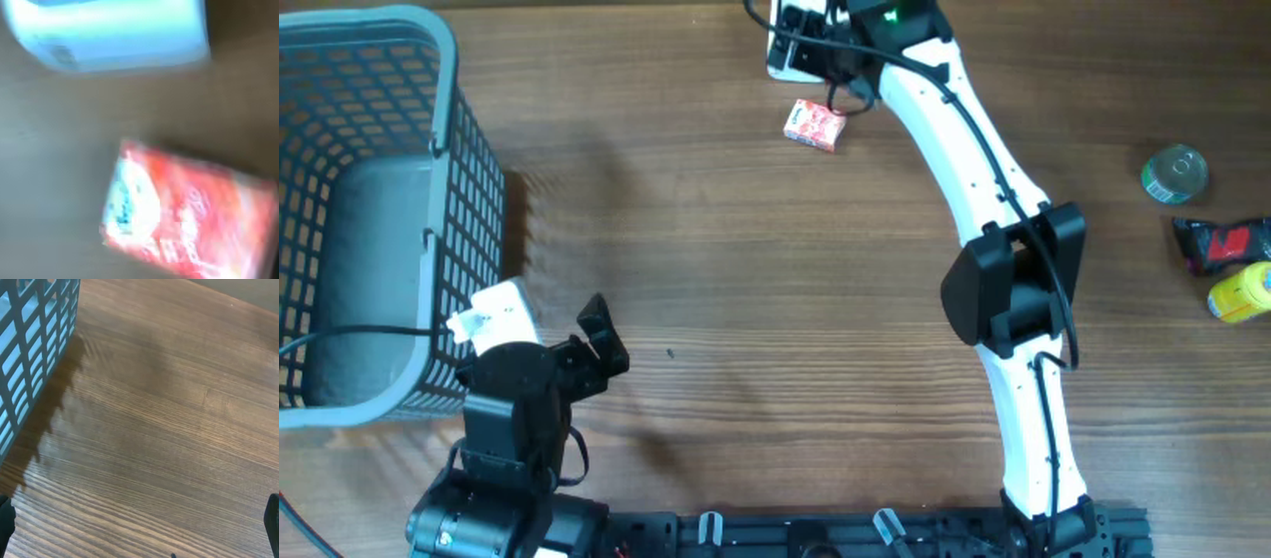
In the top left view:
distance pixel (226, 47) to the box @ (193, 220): 3.7 inches
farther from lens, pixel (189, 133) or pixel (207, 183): Pixel (189, 133)
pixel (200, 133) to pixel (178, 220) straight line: 2.0 inches
